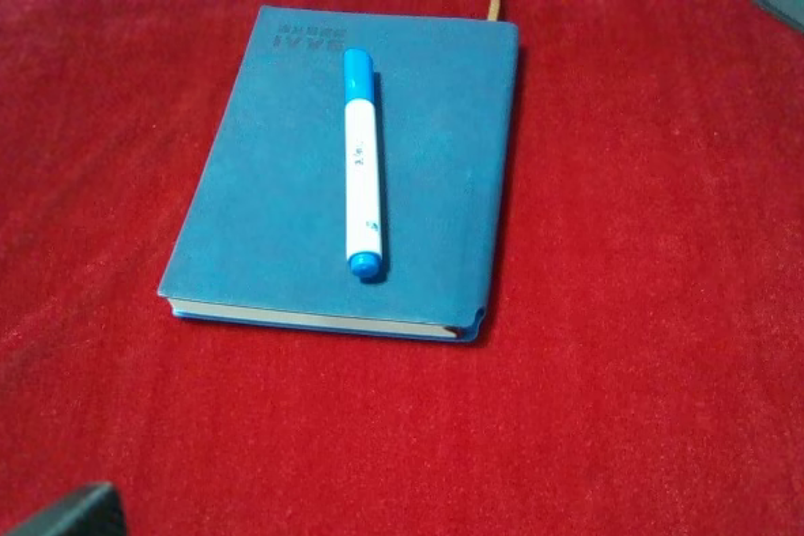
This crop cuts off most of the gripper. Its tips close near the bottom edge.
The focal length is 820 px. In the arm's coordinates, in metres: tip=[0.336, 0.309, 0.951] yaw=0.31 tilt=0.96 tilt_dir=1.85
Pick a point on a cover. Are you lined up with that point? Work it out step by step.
Cover: pixel (445, 177)
Spot straight below the gripper: below the image
Offset right in the image ≈ 0.009 m
Offset up in the image ≈ 0.246 m
Image right, in the arm's axes = (cos(yaw), sin(yaw)) = (cos(0.31), sin(0.31)) = (0.952, 0.305)
Image up, in the arm's axes = (-sin(yaw), cos(yaw)) = (-0.305, 0.952)
Move = offset right * image right + offset up * image up = 0.009 * (0.952, 0.305) + 0.246 * (-0.305, 0.952) = (-0.066, 0.237) m
Target = tip + move = (0.336, 0.309) + (-0.066, 0.237) = (0.270, 0.546) m
Distance to move = sqrt((-0.066)^2 + 0.237^2) = 0.246 m
Lined up (within 0.02 m)? 0.246 >= 0.02, so no
